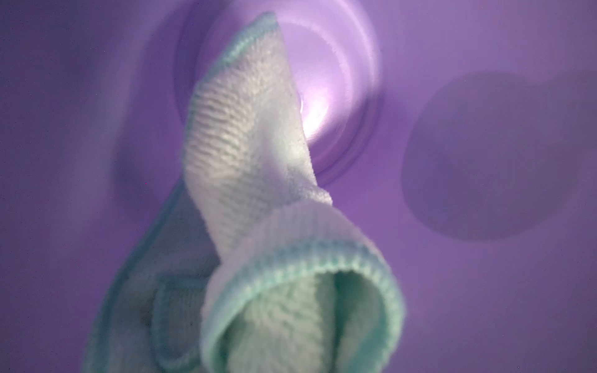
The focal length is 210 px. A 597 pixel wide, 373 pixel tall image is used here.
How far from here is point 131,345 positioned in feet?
0.21

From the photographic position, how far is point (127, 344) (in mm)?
64

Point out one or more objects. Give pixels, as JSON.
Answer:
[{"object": "cloth", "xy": [251, 145]}]
